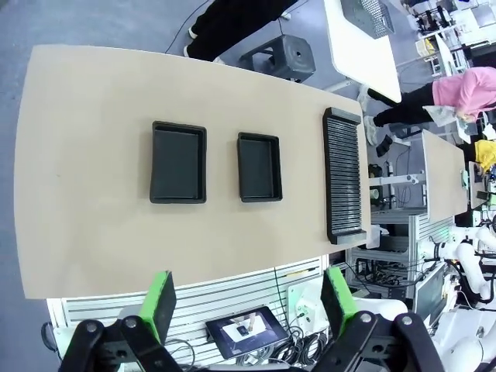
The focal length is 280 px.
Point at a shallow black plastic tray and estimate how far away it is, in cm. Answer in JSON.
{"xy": [180, 145], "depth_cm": 67.5}
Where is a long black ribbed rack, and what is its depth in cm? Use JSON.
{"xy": [343, 193], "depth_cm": 96.9}
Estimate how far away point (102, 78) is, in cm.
57.0
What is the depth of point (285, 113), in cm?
86.7
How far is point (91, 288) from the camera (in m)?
0.539
